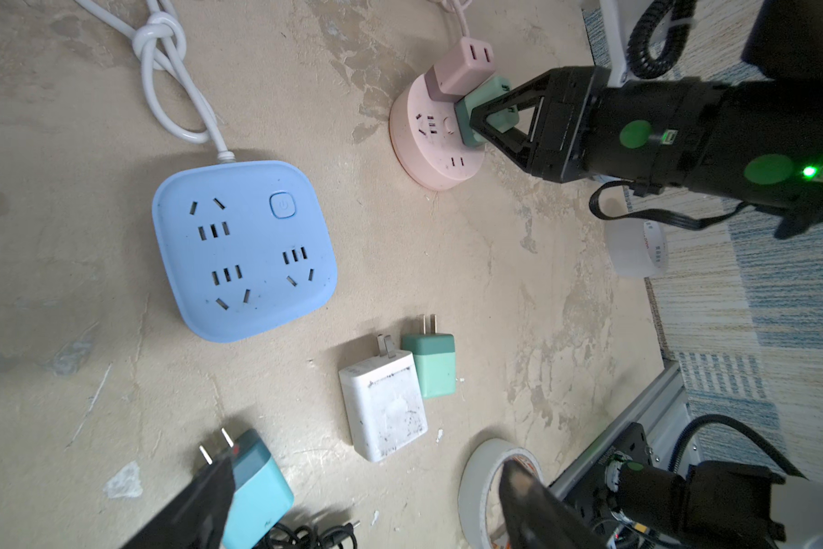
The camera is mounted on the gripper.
Give me the in-plane correction for aiming the gripper at the pink strip @ (431, 152). Reply in plain English. The sideways and vertical offset from the gripper's axis to the pink strip @ (431, 152) is 6 centimeters to the right and 5 centimeters up.
The pink strip @ (431, 152): how far in front of the fingers, along the direction the hand points? Reply in plain English. The remaining forward travel before the fingers are even with the pink strip @ (431, 152) is 23 centimeters.
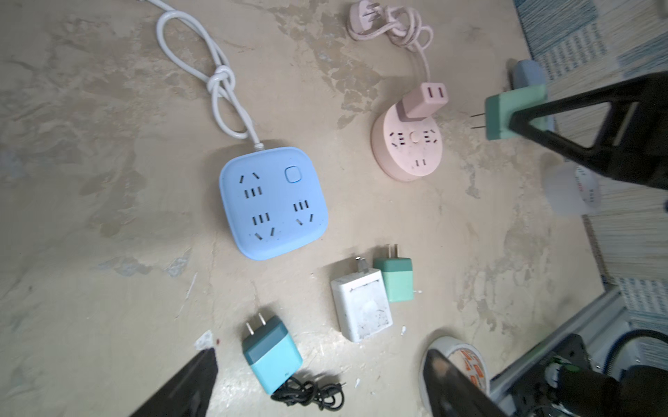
Give me the in-plane correction for aiming the gripper at the teal plug @ (273, 352). Reply in plain English. The sideways and vertical offset from the gripper's axis to the teal plug @ (273, 352) is 4 centimeters to the left and 12 centimeters down.
The small green charger @ (395, 280): how far in front of the fingers, along the direction the hand points? Reply in plain English. The remaining forward travel before the fingers are even with the small green charger @ (395, 280) is 14 centimeters.
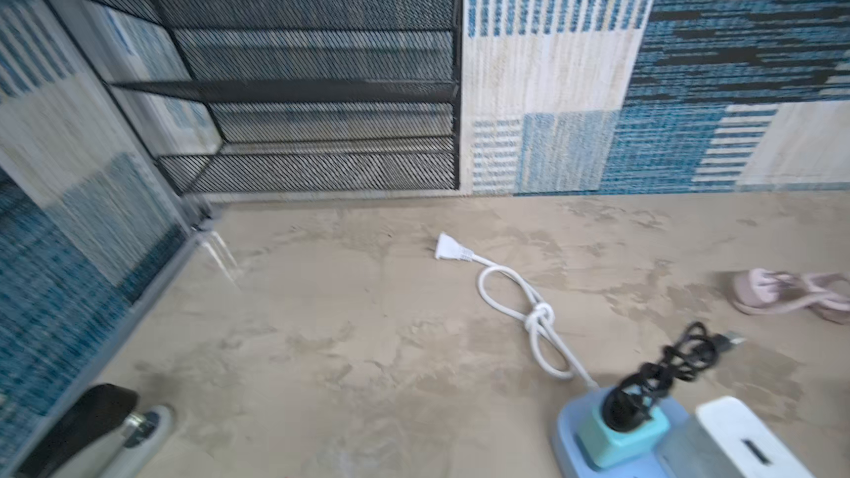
The teal plug @ (623, 439): how far in front of the fingers, along the direction the hand points? Reply in plain English. The remaining forward travel before the fingers are even with the teal plug @ (623, 439) is 7 centimeters.
